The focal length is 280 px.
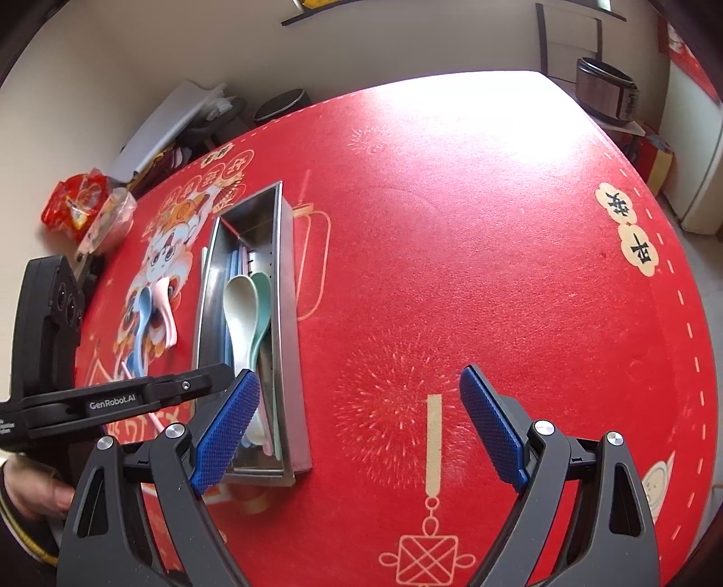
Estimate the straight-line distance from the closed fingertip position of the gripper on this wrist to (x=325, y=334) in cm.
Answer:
9.8

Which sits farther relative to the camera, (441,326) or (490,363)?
(441,326)

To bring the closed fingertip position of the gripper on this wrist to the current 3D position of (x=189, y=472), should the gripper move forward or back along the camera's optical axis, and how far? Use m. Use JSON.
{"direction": "back", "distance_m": 0.072}

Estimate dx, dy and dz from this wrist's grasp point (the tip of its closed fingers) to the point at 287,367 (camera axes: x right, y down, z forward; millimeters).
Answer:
(-49, 11, 60)

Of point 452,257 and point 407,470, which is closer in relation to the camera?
point 407,470

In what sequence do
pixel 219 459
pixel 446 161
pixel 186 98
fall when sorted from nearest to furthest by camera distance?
pixel 219 459 < pixel 446 161 < pixel 186 98

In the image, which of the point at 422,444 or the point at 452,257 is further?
the point at 452,257

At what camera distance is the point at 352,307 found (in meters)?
0.226

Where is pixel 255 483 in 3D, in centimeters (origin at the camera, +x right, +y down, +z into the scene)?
(-6.6, 12.0, 14.5)

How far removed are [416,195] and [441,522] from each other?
27.6 cm

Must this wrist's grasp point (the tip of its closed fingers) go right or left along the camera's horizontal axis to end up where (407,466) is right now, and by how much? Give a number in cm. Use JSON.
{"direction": "right", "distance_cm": 3.3}

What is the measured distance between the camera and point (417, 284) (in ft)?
0.708

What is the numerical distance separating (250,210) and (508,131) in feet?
1.076

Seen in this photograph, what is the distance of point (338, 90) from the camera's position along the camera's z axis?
38.30 inches

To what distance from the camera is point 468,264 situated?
0.208 metres

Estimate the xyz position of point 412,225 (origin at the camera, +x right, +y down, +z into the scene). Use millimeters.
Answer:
(51, -67, 242)

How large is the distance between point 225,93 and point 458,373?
1.437 meters

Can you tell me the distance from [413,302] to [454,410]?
86 millimetres

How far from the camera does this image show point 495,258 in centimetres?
20.2

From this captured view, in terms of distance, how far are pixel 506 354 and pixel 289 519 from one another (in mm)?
203

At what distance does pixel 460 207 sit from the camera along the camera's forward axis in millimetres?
233

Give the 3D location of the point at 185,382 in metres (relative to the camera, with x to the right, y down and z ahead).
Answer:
(-0.103, 0.050, 0.140)

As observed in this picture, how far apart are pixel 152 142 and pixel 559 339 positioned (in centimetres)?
128.6

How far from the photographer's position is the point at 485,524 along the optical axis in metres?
0.122

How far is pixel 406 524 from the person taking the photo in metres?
0.140

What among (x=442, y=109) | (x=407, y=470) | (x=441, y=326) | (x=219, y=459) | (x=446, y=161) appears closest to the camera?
(x=219, y=459)

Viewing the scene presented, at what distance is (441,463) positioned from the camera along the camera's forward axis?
0.153m
